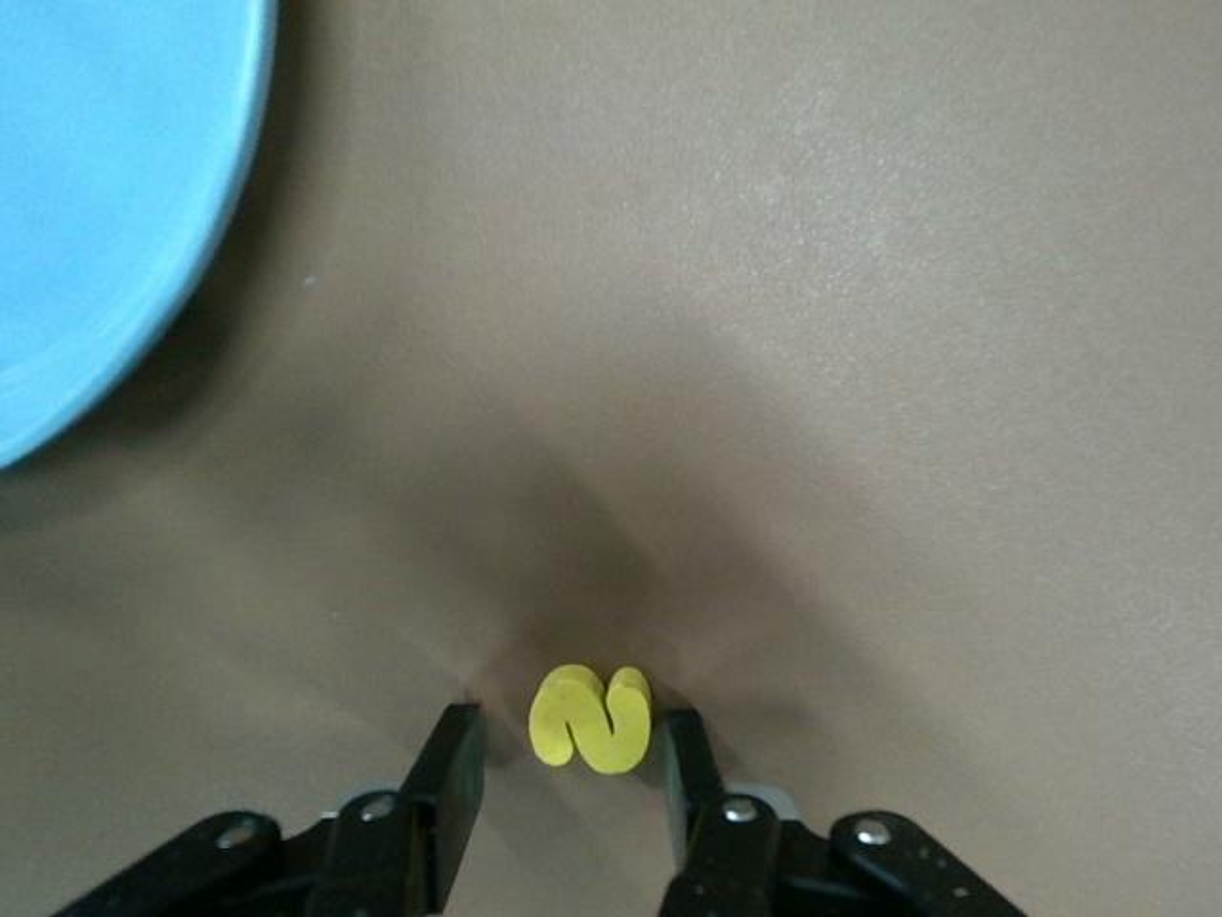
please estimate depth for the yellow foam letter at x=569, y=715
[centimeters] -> 14.7 cm
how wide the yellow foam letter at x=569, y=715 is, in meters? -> 0.024 m
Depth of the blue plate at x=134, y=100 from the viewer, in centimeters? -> 13.5 cm
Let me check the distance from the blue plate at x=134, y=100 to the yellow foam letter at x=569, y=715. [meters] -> 0.142 m
